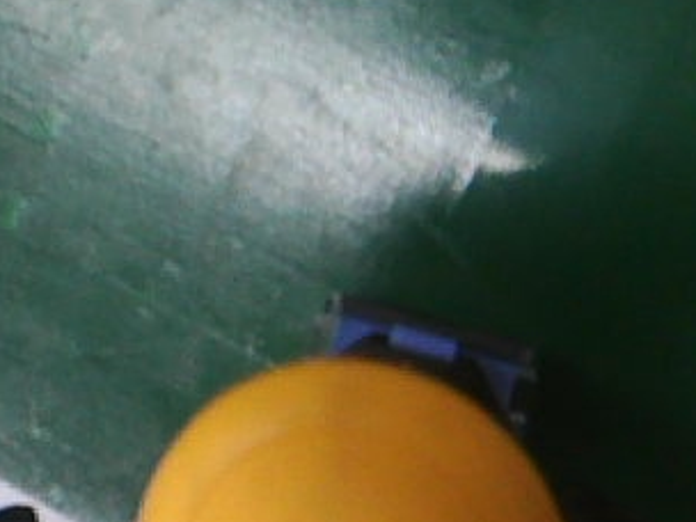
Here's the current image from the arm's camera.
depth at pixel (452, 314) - 0.168 metres
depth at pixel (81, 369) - 0.176 metres
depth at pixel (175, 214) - 0.173 metres
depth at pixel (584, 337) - 0.165 metres
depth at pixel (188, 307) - 0.173 metres
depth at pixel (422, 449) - 0.099 metres
